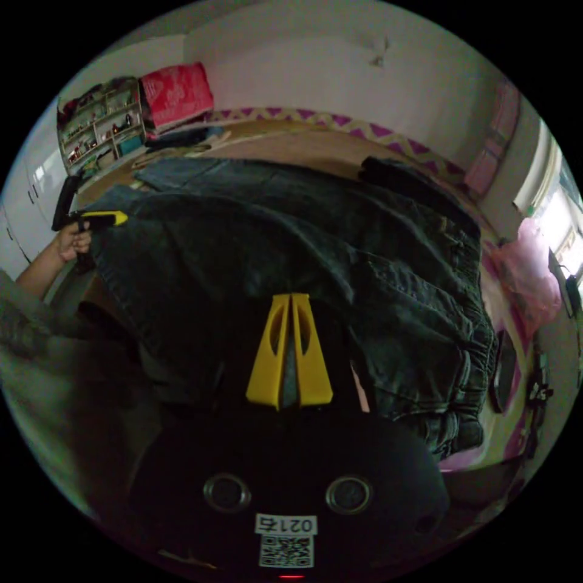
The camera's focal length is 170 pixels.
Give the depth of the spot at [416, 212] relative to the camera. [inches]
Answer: Depth: 13.6 inches.
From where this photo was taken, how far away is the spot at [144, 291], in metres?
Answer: Depth: 0.236 metres.
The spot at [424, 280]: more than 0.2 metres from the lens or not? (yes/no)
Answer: yes
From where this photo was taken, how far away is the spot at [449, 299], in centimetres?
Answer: Roughly 22.4 centimetres.
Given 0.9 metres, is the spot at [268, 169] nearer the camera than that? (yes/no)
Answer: yes
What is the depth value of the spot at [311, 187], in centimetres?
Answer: Its depth is about 41.1 centimetres.
